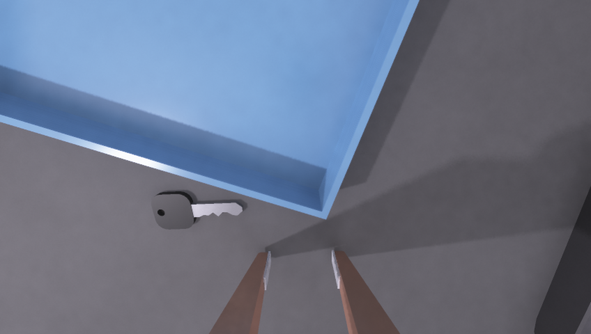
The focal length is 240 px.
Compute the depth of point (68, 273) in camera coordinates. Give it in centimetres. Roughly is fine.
Estimated at 15 centimetres.
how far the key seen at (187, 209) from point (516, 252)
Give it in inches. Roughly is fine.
Best guess: 7 inches.
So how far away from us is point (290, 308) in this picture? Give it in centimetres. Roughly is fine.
Depth: 15 centimetres.
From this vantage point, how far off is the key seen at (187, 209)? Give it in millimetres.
125 millimetres from the camera.
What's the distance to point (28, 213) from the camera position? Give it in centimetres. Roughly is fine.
Close to 13 centimetres.
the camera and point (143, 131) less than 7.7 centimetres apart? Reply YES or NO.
NO
